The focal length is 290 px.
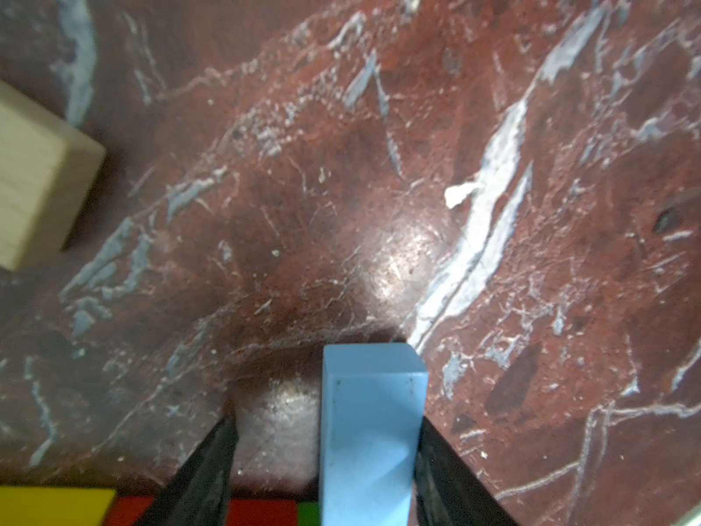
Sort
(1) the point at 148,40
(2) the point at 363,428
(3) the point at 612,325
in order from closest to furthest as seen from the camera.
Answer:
(1) the point at 148,40 < (2) the point at 363,428 < (3) the point at 612,325

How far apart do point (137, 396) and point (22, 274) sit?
4.4cm

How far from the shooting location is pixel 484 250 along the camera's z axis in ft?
0.315

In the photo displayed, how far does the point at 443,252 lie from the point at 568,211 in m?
0.041

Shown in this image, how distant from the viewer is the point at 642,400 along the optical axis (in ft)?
0.427

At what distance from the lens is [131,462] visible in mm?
90

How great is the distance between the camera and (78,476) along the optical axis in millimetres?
87

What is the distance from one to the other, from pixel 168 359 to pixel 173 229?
1.47 inches

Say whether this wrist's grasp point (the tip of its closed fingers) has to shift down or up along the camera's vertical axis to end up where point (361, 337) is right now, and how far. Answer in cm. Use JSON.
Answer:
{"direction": "up", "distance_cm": 2.8}

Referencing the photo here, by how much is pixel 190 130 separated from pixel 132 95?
0.014 m

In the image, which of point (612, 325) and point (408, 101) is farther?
point (612, 325)

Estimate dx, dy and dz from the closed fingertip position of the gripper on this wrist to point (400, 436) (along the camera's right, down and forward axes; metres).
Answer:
(0.024, -0.003, -0.007)

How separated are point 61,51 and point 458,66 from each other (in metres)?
0.094

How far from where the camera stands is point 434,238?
91mm

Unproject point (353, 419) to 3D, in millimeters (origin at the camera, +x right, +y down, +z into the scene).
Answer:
(0, 42, 84)

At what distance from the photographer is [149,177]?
0.228 feet

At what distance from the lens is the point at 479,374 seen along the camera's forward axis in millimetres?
109

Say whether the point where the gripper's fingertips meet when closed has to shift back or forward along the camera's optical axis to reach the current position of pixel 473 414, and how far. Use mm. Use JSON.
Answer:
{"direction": "forward", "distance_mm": 19}

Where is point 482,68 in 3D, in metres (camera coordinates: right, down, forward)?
(0.034, -0.048, 0.081)

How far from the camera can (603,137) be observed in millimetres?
94

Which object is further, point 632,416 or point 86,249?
point 632,416

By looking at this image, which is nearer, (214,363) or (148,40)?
(148,40)

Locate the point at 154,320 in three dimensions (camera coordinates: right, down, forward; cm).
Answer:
(-5.6, 1.5, 7.9)

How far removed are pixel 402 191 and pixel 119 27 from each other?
0.076 m

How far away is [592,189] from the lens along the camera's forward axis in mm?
98

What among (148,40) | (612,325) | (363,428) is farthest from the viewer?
(612,325)

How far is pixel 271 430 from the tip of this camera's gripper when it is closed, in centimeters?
1.8
